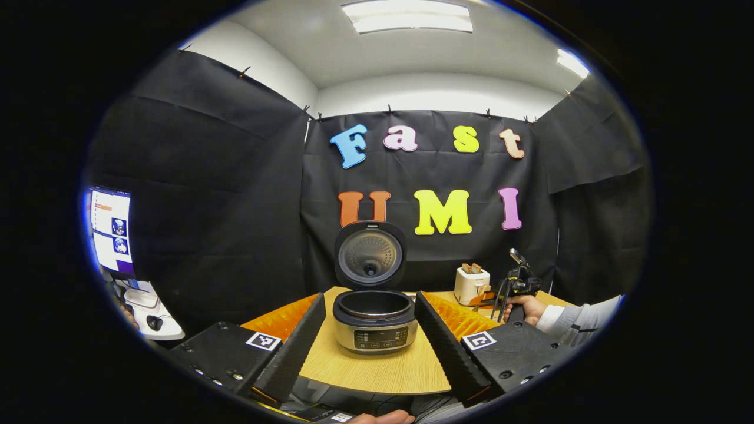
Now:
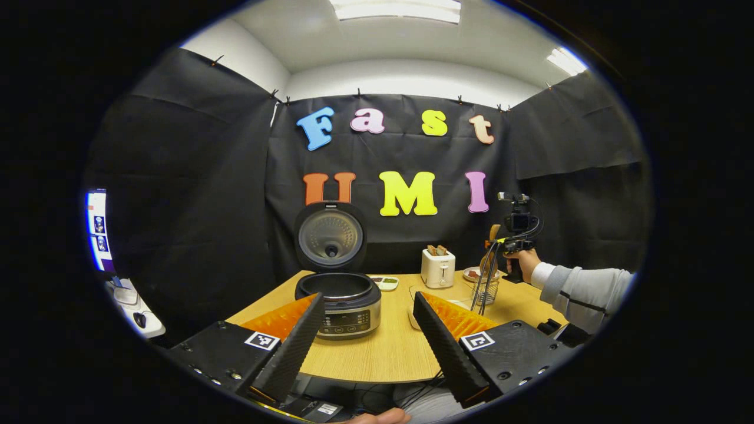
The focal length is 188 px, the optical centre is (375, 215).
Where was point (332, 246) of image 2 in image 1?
[371, 265]
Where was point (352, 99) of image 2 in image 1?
[383, 116]
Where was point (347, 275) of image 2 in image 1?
[385, 293]
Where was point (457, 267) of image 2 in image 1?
[491, 285]
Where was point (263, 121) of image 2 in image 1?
[296, 137]
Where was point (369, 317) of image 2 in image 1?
[407, 333]
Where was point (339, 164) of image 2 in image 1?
[374, 182]
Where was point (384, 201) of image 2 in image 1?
[419, 219]
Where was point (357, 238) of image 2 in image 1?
[396, 257]
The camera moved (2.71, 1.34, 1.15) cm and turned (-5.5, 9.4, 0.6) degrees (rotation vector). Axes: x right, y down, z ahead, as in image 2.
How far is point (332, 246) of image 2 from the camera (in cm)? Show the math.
Match in image 1: (371, 265)
Lens distortion: too large to triangulate
Depth ≈ 54.2 cm
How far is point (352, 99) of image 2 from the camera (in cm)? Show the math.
Match in image 1: (383, 116)
Lens distortion: too large to triangulate
Depth ≈ 105.6 cm
